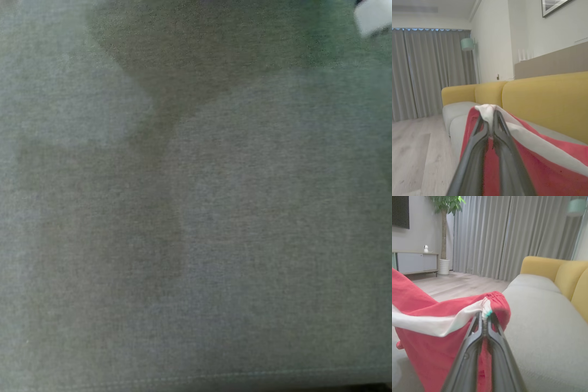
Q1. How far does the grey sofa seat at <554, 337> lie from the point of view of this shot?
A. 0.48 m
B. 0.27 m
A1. A.

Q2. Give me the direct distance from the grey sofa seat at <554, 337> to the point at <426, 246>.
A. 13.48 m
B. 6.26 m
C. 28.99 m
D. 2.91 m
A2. D.

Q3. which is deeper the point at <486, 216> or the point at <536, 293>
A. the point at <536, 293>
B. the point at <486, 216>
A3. B.

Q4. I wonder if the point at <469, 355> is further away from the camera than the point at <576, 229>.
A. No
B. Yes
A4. A.

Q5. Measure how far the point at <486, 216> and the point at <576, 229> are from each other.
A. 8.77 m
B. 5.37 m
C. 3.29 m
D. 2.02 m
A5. D.

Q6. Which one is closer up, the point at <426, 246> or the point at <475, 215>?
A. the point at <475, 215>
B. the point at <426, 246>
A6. B.

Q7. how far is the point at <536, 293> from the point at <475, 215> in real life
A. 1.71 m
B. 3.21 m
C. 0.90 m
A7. B.

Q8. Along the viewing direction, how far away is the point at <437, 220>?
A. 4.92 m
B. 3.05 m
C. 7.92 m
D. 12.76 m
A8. B.

